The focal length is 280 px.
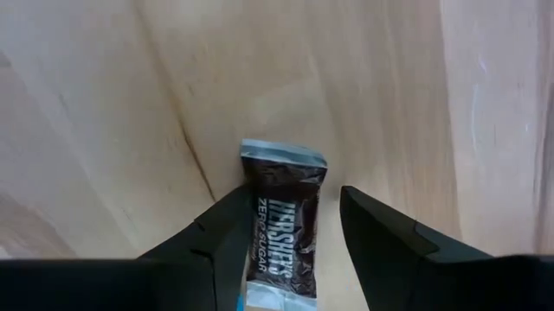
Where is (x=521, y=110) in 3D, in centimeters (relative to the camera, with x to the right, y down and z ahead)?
(9.2, -1.6, 10.4)

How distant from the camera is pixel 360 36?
9.0 centimetres

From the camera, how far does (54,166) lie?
97 millimetres

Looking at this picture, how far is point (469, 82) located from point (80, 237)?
0.155m

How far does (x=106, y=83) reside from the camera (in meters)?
0.089

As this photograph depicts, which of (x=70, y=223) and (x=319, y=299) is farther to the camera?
(x=319, y=299)

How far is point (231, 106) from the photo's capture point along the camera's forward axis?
9.5 cm

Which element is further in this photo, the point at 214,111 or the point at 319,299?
the point at 319,299

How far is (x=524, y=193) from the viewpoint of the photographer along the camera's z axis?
0.118m

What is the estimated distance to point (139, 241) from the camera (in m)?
0.111

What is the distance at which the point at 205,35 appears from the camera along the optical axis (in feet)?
0.282

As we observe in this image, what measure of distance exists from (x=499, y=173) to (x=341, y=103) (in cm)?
7.4

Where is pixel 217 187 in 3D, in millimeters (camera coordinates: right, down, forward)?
(-22, 13, 105)

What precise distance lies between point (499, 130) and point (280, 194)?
87mm

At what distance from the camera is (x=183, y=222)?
109 millimetres

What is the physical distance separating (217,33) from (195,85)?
1.8cm

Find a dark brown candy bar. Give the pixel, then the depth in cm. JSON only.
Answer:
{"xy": [281, 229], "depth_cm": 10.2}

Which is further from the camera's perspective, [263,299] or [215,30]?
[263,299]
